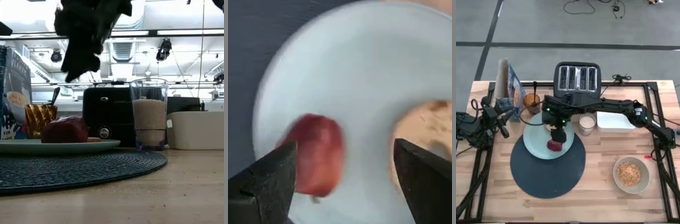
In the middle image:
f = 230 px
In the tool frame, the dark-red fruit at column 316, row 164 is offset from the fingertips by 2 centimetres left, 5 centimetres down and 7 centimetres forward.
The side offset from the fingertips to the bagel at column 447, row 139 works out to 10 centimetres right.
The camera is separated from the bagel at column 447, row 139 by 21 centimetres.
